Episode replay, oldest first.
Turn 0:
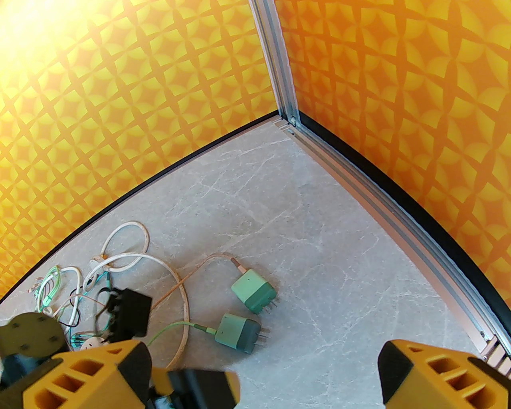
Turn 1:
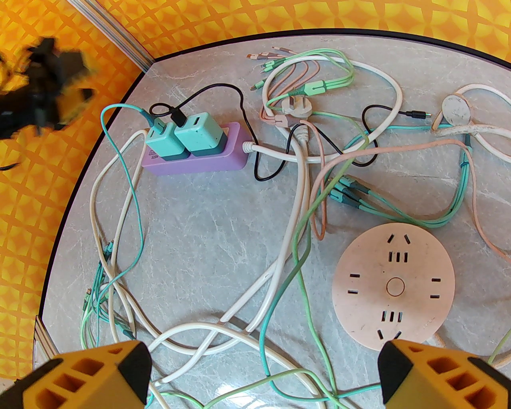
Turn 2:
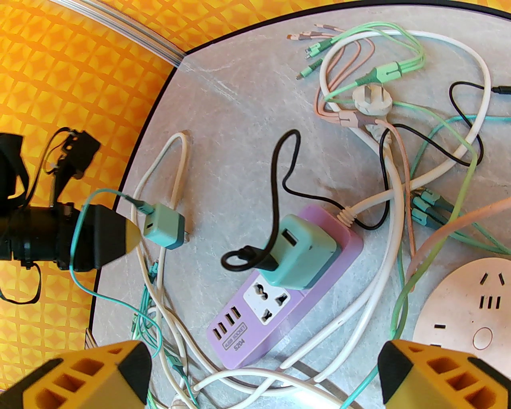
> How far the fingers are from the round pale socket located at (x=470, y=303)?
12.7 cm.
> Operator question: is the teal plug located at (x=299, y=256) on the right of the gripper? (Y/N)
Y.
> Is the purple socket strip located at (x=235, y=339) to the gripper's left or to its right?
Left.
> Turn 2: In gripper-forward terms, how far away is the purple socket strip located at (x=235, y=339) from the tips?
8.3 cm.
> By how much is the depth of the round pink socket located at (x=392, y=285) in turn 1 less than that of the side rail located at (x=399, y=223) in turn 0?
19.6 cm.
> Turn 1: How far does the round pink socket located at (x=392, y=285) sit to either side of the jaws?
Right: 9.8 cm.
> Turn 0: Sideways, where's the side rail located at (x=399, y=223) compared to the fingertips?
Right: 21.5 cm.
